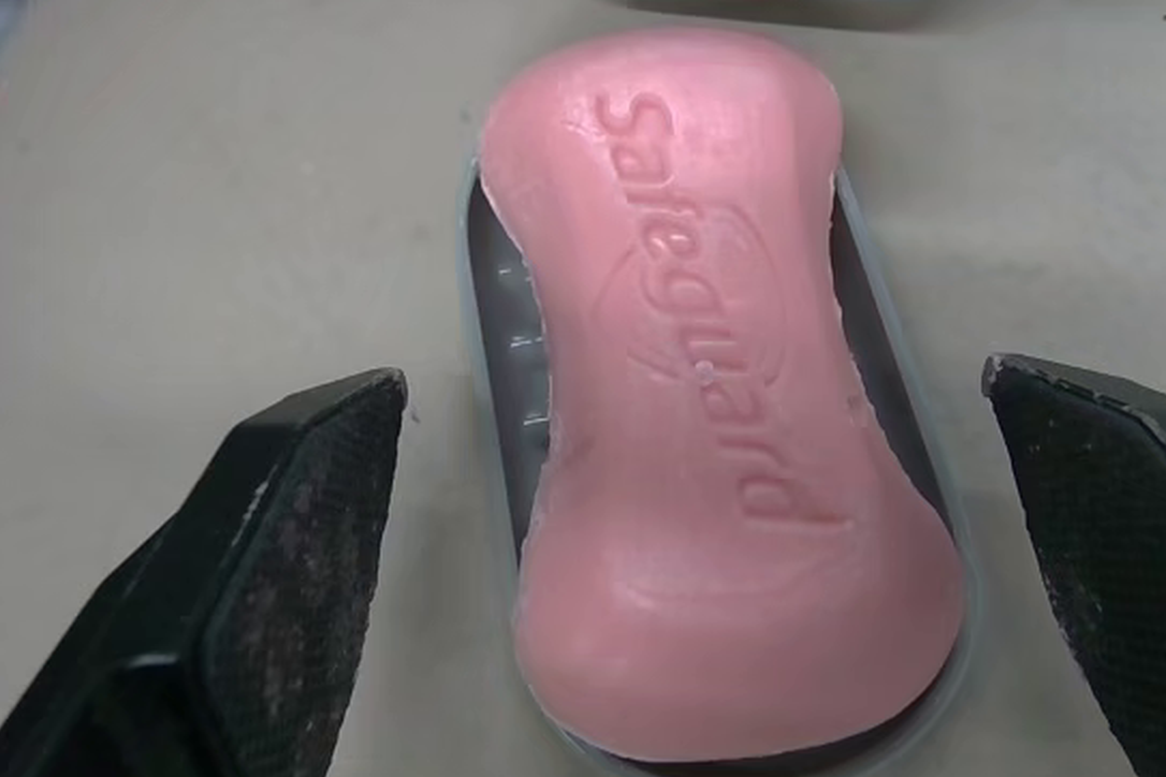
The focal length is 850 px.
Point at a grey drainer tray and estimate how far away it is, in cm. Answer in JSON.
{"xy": [492, 331], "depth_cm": 11.9}
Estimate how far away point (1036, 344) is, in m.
0.12
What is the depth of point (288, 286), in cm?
12.4
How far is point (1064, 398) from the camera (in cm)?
8.6
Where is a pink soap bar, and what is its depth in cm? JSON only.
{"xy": [703, 415], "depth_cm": 8.7}
